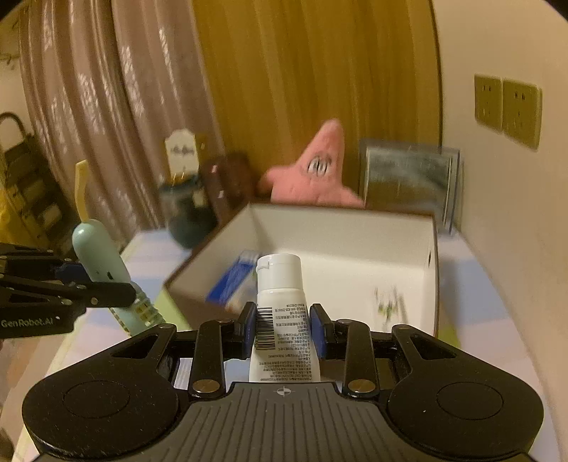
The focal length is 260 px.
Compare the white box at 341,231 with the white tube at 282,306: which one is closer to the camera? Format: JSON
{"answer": "white tube"}

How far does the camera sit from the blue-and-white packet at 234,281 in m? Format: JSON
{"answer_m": 0.401}

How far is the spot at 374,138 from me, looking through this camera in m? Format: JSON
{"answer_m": 0.525}

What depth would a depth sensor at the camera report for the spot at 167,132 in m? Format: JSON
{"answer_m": 1.356}

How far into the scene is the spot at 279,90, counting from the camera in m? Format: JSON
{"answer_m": 0.481}

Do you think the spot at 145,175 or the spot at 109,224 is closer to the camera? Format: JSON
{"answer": "spot at 145,175"}

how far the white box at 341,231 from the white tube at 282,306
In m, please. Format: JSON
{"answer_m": 0.343}

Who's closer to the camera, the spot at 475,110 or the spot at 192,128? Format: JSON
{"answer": "spot at 475,110"}

